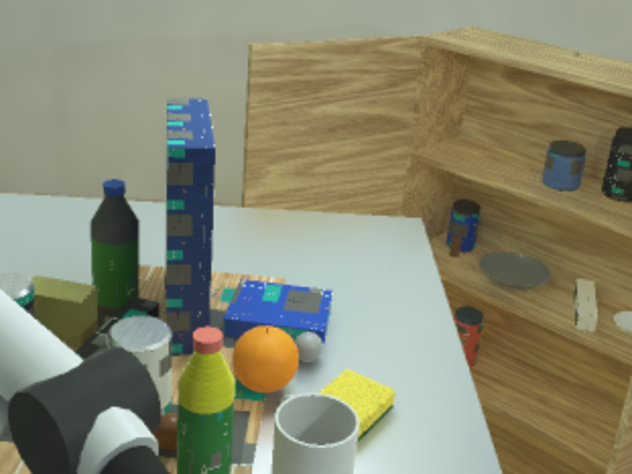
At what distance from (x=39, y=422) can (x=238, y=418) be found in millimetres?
325

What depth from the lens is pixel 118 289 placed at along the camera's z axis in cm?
121.6

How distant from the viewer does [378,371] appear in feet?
3.83

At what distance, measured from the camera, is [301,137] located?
6.408ft

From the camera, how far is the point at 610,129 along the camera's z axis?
6.497 ft

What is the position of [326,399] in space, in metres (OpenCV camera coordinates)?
(0.011, 0.177, 0.951)

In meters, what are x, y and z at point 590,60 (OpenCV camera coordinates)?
(0.611, -0.394, 1.905)

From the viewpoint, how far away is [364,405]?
3.454 ft

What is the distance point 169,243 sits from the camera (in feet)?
3.56

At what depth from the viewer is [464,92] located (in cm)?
220.3

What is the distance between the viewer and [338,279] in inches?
54.63

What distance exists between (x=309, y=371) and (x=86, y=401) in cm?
42.9

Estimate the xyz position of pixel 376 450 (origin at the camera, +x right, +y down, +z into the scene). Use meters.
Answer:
(0.071, 0.249, 1.022)

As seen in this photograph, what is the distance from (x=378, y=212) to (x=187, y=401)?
1.33 metres

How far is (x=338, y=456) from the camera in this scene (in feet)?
2.91
